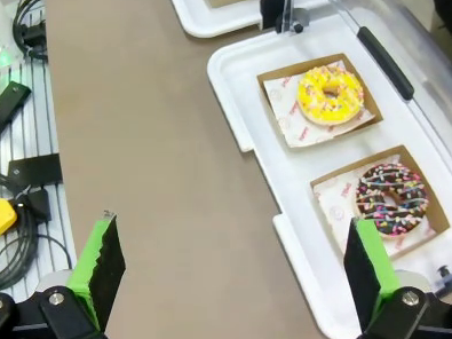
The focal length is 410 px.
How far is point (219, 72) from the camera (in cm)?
61.4
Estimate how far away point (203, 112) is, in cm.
60.7
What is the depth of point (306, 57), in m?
0.639
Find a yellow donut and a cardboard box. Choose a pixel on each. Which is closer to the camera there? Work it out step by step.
Yellow donut: pixel (330, 91), depth ≈ 57.8 cm
Cardboard box: pixel (334, 190), depth ≈ 50.3 cm
Depths: 50.3 < 57.8
Closer: cardboard box
